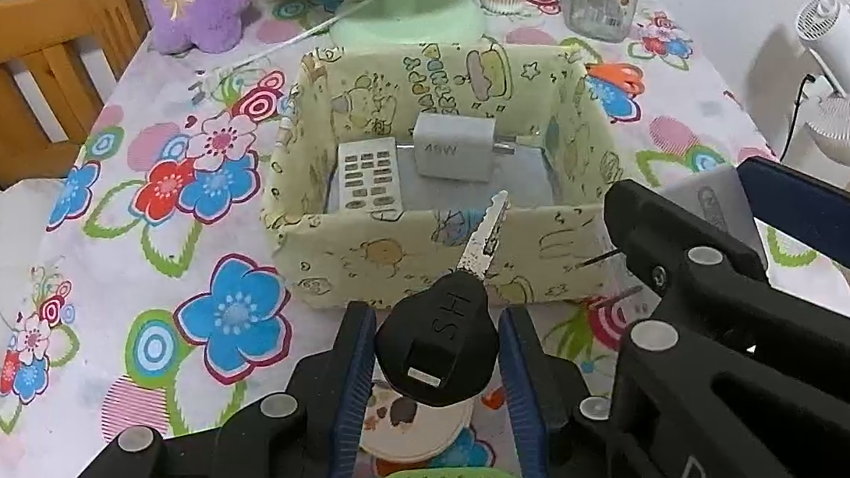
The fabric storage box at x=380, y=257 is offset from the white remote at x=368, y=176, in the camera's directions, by 1.9 centimeters to the right, 4.4 centimeters down and 9.7 centimeters back.
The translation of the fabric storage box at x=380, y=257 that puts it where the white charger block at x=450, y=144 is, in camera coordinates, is 3.8 centimeters to the right, 6.6 centimeters up and 9.2 centimeters forward.
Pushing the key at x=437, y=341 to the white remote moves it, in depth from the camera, farther
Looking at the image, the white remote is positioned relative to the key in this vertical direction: up.
